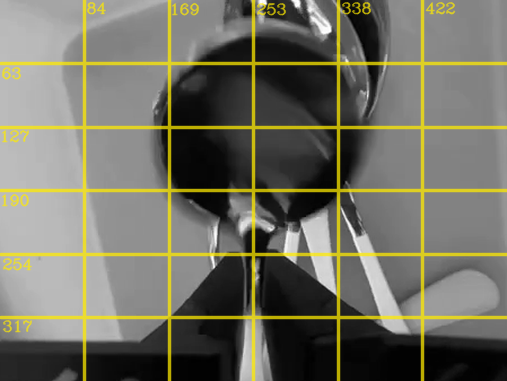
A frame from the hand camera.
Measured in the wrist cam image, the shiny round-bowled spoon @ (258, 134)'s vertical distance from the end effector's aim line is 4.2 centimeters up.
